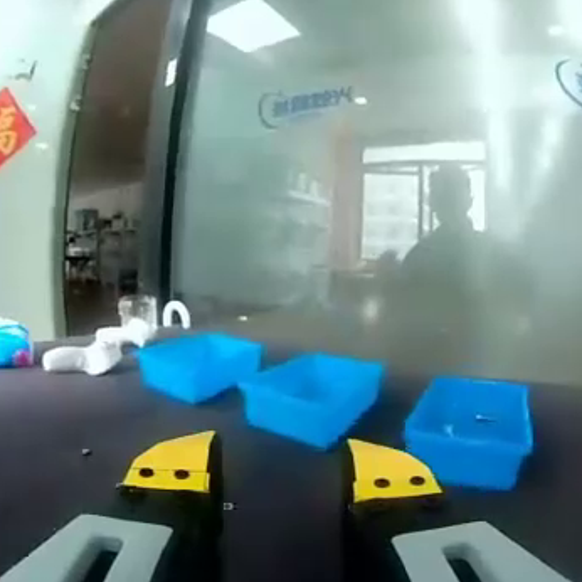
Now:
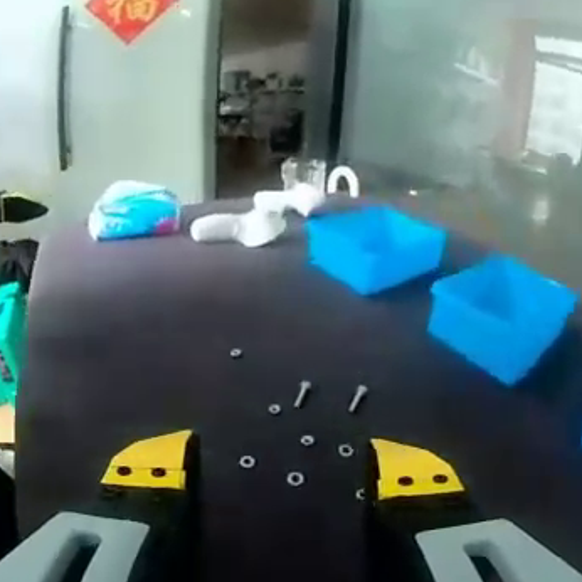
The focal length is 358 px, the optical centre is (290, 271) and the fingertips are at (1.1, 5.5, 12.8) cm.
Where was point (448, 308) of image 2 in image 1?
[261, 399]
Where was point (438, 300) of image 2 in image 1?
[249, 393]
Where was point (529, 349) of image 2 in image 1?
[343, 417]
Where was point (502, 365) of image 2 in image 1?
[318, 434]
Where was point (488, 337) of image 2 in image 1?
[302, 415]
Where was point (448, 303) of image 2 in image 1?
[260, 395]
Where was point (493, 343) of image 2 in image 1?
[308, 419]
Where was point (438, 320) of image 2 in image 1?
[253, 410]
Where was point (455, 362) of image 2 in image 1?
[275, 440]
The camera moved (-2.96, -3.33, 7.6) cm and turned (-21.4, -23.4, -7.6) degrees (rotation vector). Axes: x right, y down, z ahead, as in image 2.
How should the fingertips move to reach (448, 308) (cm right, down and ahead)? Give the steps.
Same point in image 1: (261, 399)
Lens distortion: too large to triangulate
Depth by eye ≈ 30.6 cm
Right of the camera ≈ 14.5 cm
Down from the camera ≈ 3.4 cm
From the fingertips = (right, down, depth) − fingertips = (14.5, 3.4, 30.6) − (1.1, 5.5, 12.8) = (13.4, -2.1, 17.8) cm
Would the fingertips close on that exact spot? no
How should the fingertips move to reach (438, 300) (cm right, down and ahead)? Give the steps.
Same point in image 1: (249, 393)
Lens distortion: too large to triangulate
Depth by eye ≈ 31.4 cm
Right of the camera ≈ 13.8 cm
Down from the camera ≈ 2.7 cm
From the fingertips = (right, down, depth) − fingertips = (13.8, 2.7, 31.4) − (1.1, 5.5, 12.8) = (12.7, -2.8, 18.6) cm
Would the fingertips close on that exact spot? no
